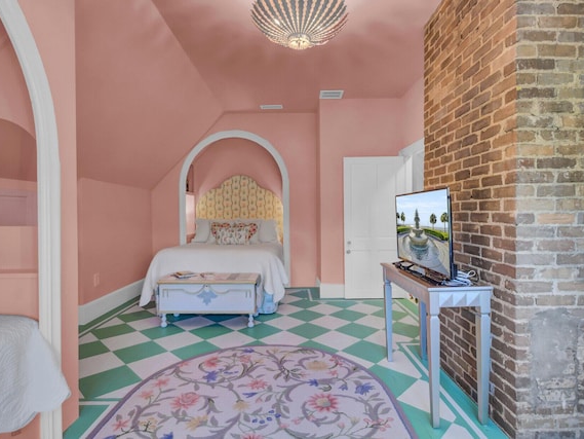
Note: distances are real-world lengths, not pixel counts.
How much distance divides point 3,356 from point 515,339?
2470mm

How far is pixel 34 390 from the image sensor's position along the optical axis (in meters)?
1.58

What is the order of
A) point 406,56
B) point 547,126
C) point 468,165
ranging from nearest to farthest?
point 547,126
point 468,165
point 406,56

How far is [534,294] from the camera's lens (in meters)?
1.72

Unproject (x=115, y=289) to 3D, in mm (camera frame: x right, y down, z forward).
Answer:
(-2281, 903, 4268)

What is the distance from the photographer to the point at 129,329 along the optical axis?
3472 mm

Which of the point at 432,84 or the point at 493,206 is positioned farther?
the point at 432,84

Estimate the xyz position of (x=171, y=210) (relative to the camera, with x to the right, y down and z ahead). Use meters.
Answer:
(-1.93, -0.15, 5.30)

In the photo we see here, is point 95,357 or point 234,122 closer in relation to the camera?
point 95,357

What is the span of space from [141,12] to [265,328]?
3047 mm

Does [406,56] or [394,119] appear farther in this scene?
[394,119]

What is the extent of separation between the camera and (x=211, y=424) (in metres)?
1.94

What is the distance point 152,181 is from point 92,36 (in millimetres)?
2782

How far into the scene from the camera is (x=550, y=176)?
1713mm

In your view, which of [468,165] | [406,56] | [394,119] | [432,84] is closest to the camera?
[468,165]

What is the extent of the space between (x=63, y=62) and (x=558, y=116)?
2718 mm

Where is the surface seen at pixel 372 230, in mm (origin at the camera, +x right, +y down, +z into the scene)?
(1103, 156, 4477)

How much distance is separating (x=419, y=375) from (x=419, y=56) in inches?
121

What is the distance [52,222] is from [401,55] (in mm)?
3391

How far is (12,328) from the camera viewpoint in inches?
61.2

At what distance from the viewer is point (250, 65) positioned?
3628 mm

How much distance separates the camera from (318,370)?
2547mm

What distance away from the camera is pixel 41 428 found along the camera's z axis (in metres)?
1.69
